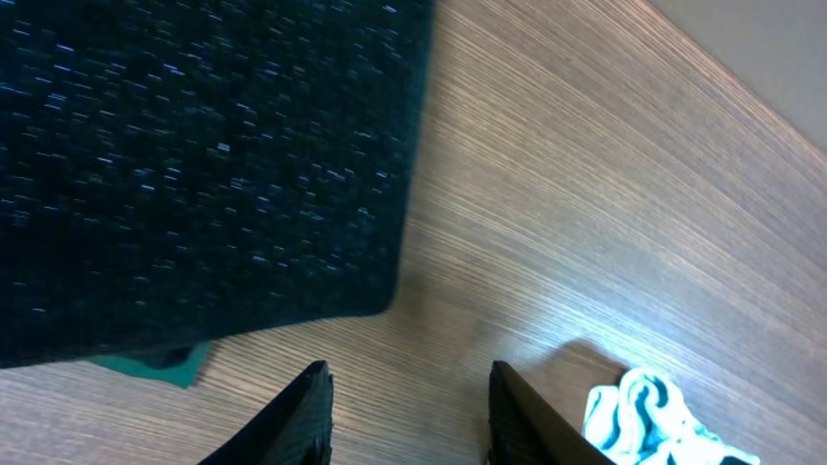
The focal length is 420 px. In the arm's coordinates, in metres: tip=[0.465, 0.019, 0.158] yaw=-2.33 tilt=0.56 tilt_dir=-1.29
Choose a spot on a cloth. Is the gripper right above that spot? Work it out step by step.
Cloth: at (641, 426)
Spot straight below the gripper: (360, 327)
Offset right in the image ≈ 0.237 m
Offset up in the image ≈ -0.110 m
Image right, in the arm's axes = (cos(yaw), sin(yaw)) = (cos(-2.33), sin(-2.33)) = (-0.688, -0.725)
Image up, in the arm's axes = (-sin(yaw), cos(yaw)) = (0.725, -0.688)
Move = offset right × image right + offset up × image up = 0.237 × (-0.688, -0.725) + (-0.110) × (0.725, -0.688) = (-0.243, -0.096) m
New position = tip + move = (0.465, 0.019) + (-0.243, -0.096) = (0.222, -0.077) m
Length of the move = √((-0.243)² + (-0.096)²) = 0.261 m
Lined up (within 0.02 m)? 0.261 ≥ 0.02, so no
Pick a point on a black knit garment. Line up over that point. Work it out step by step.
Black knit garment: at (211, 116)
Spot straight below the gripper: (360, 327)
Offset right in the image ≈ -0.046 m
Offset up in the image ≈ 0.063 m
Image right, in the arm's axes = (cos(yaw), sin(yaw)) = (cos(-2.33), sin(-2.33)) = (-0.688, -0.725)
Image up, in the arm's axes = (-sin(yaw), cos(yaw)) = (0.725, -0.688)
Move = offset right × image right + offset up × image up = -0.046 × (-0.688, -0.725) + 0.063 × (0.725, -0.688) = (0.077, -0.010) m
New position = tip + move = (0.465, 0.019) + (0.077, -0.010) = (0.542, 0.009) m
Length of the move = √(0.077² + (-0.010)²) = 0.078 m
Lined up before the move (within 0.02 m)? 0.078 ≥ 0.02, so no
